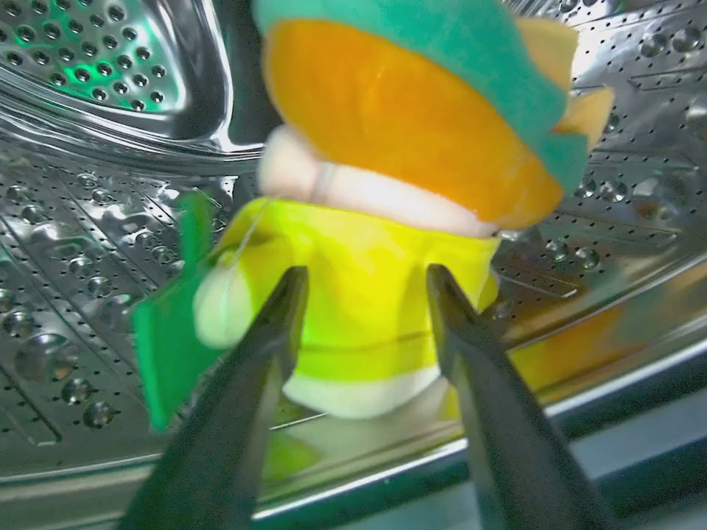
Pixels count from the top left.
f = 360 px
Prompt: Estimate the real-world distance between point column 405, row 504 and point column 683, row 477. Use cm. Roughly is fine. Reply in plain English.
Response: They're about 8 cm apart.

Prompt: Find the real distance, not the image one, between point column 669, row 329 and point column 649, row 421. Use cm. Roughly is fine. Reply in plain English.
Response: Around 3 cm.

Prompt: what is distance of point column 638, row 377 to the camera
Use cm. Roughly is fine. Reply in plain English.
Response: About 10 cm.

